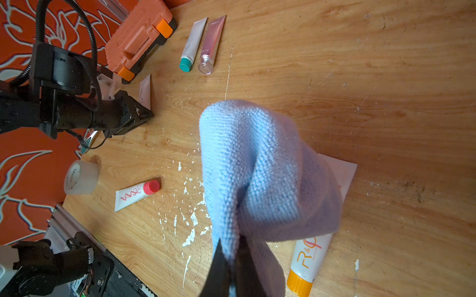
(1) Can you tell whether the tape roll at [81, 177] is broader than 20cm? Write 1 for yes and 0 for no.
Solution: 0
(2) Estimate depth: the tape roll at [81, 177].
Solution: The depth is 0.48m.
